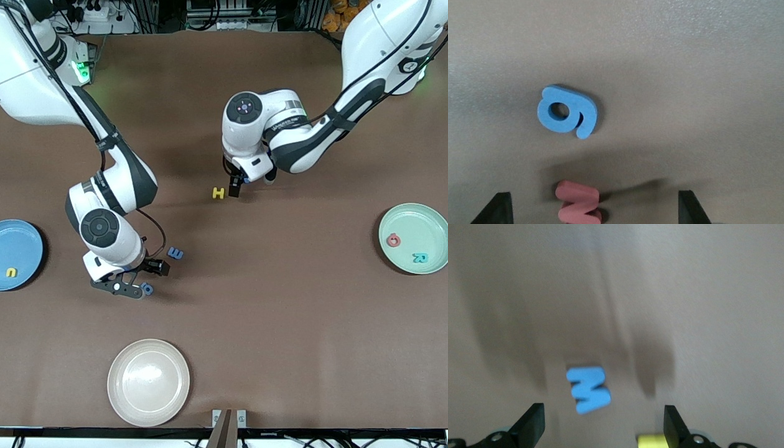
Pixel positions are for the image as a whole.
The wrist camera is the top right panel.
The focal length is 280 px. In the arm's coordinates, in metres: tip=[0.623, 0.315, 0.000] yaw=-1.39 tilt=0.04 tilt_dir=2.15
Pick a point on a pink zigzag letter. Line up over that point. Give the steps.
Pink zigzag letter: at (578, 209)
Going straight down, the gripper lands at: (596, 195)
Gap right in the image ≈ -0.010 m
Gap up in the image ≈ -0.007 m
Image right, in the arm's axes = (cos(yaw), sin(yaw)) = (cos(-1.39), sin(-1.39)) = (0.180, -0.984)
Image up, in the arm's axes = (-sin(yaw), cos(yaw)) = (0.984, 0.180)
Move = gap right * image right + gap up * image up = -0.010 * (0.180, -0.984) + (-0.007) * (0.984, 0.180) = (-0.009, 0.009) m
Target = tip + move = (0.623, 0.315) + (-0.009, 0.009) = (0.614, 0.324) m
Length of the move = sqrt((-0.009)^2 + 0.009^2) = 0.013 m
Lined up already (within 0.02 m)? 0.013 < 0.02, so yes
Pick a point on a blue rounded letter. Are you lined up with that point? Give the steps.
Blue rounded letter: at (567, 112)
Going straight down, the gripper lands at: (596, 195)
Gap right in the image ≈ -0.016 m
Gap up in the image ≈ 0.049 m
Image right, in the arm's axes = (cos(yaw), sin(yaw)) = (cos(-1.39), sin(-1.39)) = (0.180, -0.984)
Image up, in the arm's axes = (-sin(yaw), cos(yaw)) = (0.984, 0.180)
Move = gap right * image right + gap up * image up = -0.016 * (0.180, -0.984) + 0.049 * (0.984, 0.180) = (0.045, 0.025) m
Target = tip + move = (0.623, 0.315) + (0.045, 0.025) = (0.668, 0.340) m
Length of the move = sqrt(0.045^2 + 0.025^2) = 0.051 m
Lined up (within 0.02 m)? 0.051 >= 0.02, so no
